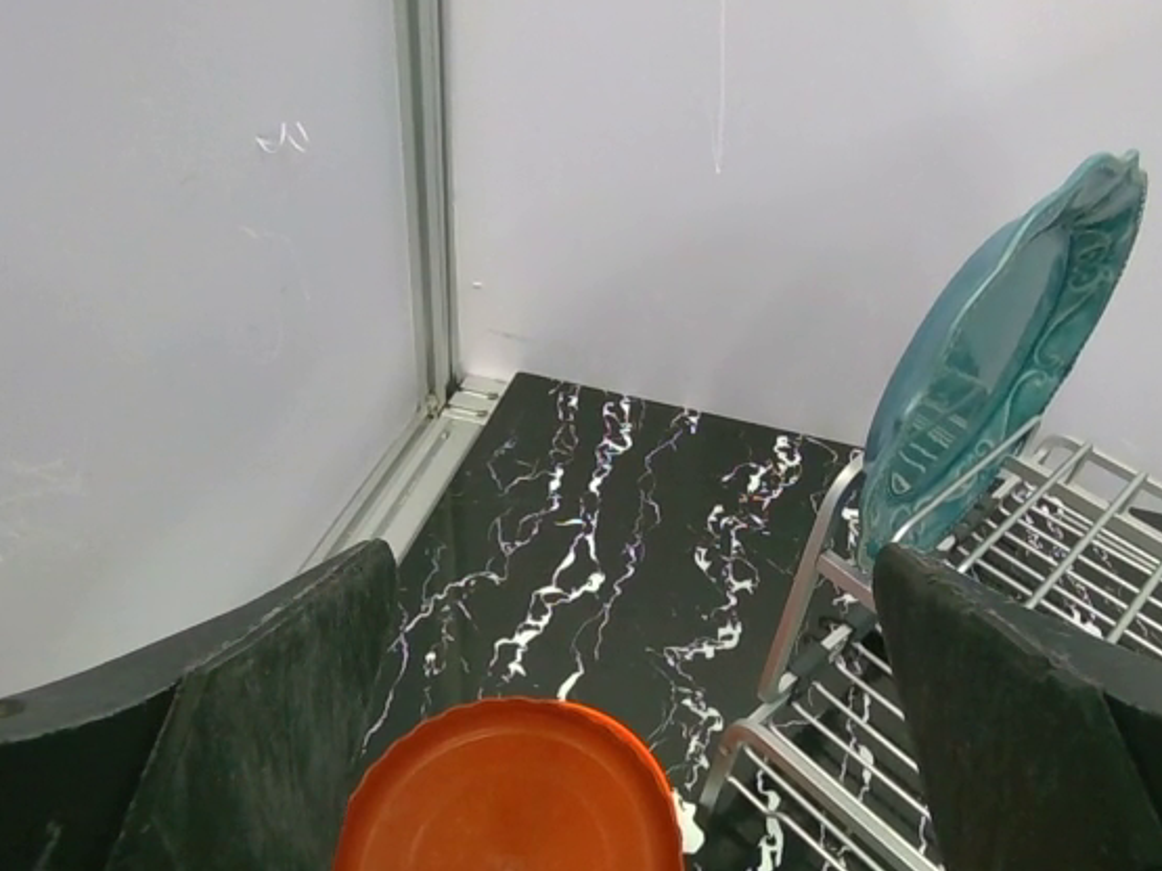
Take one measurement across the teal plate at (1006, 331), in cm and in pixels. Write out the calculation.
Real size ~ 18.0 cm
Edge pixels: (858, 553), (1123, 156)
Size in pixels = sqrt((1123 - 858)**2 + (553 - 156)**2) = 477 px
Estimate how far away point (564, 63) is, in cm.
61.3
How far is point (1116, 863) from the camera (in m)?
0.074
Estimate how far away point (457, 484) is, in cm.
67.2
